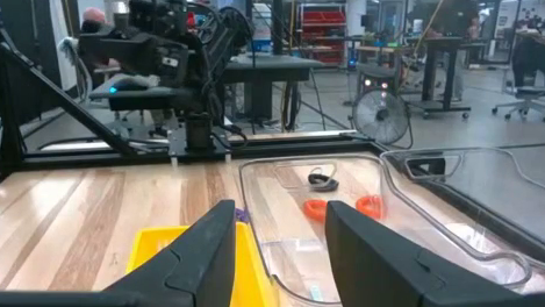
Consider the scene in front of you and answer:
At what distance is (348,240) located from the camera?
8.9 cm

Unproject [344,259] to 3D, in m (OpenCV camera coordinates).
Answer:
(0.017, 0.025, 0.092)

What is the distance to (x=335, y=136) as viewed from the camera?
2.881 feet

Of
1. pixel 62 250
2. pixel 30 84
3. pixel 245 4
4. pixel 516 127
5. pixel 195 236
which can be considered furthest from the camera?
pixel 516 127

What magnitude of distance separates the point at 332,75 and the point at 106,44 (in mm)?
4221

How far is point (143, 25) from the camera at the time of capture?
1.814 feet

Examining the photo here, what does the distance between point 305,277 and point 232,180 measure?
0.287m

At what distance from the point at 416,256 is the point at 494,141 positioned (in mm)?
4275

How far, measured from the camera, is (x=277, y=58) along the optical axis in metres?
1.475

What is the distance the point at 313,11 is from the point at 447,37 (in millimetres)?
1488

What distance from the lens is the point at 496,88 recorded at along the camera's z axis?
4.490 meters

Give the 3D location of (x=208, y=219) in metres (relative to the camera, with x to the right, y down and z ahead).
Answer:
(-0.016, 0.016, 0.092)

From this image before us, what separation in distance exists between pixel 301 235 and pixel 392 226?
0.411 feet

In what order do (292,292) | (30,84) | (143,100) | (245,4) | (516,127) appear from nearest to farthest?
(292,292) < (30,84) < (245,4) < (143,100) < (516,127)

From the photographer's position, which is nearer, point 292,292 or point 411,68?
point 292,292

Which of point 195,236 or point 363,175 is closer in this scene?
point 195,236

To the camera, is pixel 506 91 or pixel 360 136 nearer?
pixel 360 136

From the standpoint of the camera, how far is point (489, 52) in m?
4.411

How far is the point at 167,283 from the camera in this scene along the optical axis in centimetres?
6.1

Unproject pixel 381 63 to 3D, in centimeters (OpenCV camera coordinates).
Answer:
(121.5, -101.0, 430.7)

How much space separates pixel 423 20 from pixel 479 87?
3.522 ft

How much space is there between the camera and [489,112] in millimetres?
4477

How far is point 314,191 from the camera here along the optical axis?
628 mm
